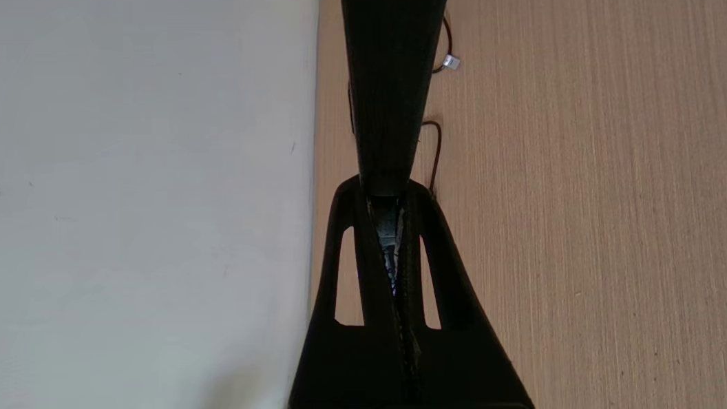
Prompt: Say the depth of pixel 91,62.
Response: 424 mm

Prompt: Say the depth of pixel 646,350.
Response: 300 mm

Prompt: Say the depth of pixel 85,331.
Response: 391 mm

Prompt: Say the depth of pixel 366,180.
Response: 109 mm

